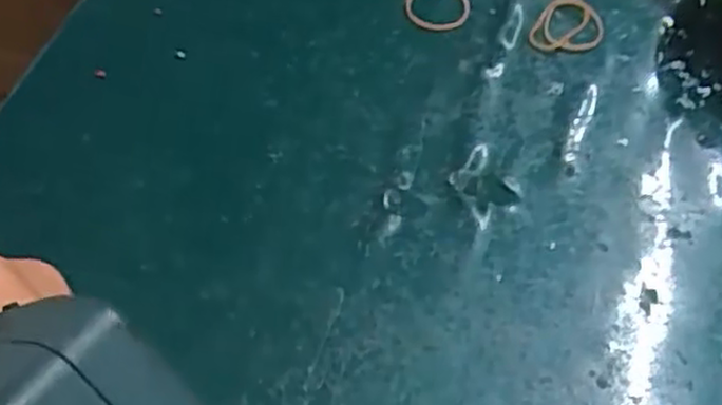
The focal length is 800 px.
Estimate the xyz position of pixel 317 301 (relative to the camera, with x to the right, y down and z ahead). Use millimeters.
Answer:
(-16, 37, 296)

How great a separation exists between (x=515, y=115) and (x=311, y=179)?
0.092m

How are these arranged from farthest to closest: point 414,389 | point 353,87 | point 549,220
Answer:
1. point 353,87
2. point 549,220
3. point 414,389

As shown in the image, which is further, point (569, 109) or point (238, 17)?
point (238, 17)

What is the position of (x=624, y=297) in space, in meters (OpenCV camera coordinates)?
(0.097, 0.035, 0.295)

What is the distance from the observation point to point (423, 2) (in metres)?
0.386

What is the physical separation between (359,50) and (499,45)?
0.210ft

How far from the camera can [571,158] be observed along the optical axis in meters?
0.333

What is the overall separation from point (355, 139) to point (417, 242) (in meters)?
0.057

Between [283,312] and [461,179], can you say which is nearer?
[283,312]

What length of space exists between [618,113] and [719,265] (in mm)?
81

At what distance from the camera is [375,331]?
28.8 cm

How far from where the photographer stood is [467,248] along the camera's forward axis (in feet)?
1.012

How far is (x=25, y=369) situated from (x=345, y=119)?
24.3 cm

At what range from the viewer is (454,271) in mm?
303

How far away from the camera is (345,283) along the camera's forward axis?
0.988 feet

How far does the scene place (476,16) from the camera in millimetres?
381

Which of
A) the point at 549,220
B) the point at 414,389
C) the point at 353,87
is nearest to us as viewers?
the point at 414,389

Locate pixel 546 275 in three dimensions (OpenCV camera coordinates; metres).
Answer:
(0.070, 0.028, 0.302)

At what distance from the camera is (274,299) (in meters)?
0.297

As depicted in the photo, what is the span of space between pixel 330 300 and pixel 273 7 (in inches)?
6.54

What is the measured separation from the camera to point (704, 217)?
12.39 inches
